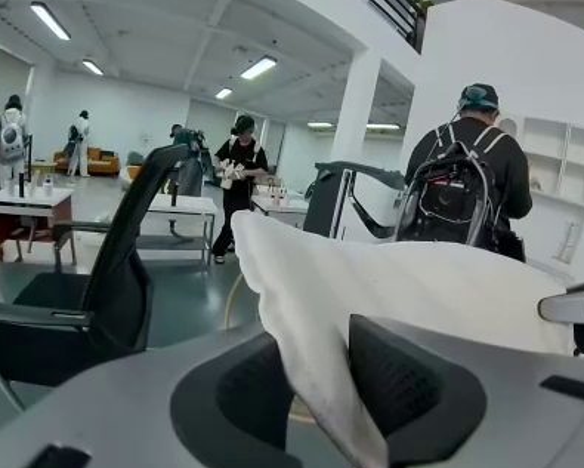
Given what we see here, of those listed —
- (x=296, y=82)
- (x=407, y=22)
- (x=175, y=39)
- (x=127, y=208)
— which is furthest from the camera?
(x=296, y=82)

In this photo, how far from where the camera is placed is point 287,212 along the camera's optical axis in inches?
93.04

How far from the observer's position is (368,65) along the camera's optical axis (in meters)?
1.85

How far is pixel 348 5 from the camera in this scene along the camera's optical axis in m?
1.43

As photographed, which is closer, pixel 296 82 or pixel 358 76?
pixel 358 76

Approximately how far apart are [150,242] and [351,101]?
2.32m

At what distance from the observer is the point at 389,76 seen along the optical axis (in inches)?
87.63

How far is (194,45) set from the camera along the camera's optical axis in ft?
9.22

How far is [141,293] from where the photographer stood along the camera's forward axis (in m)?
0.69

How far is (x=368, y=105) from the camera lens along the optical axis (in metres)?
2.05

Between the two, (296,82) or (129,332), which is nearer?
(129,332)

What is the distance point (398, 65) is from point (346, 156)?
136.3cm

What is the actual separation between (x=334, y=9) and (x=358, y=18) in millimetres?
308

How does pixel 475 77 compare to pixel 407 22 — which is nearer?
pixel 475 77

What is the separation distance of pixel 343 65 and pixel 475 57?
1.83m

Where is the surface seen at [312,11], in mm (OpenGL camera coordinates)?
(118, 1904, -1379)

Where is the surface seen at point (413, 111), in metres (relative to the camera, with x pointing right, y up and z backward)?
(1.501, 1.523, -2.290)

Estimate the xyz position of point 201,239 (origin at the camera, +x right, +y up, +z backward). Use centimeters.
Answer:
(-80.8, -5.5, -197.5)

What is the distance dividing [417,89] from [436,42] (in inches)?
28.64

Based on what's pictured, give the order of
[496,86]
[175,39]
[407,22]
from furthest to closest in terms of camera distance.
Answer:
1. [175,39]
2. [407,22]
3. [496,86]

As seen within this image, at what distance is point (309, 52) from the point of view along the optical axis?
2559 mm

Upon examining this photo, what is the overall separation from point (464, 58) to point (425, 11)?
1.31 metres

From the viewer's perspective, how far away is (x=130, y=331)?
1.732ft
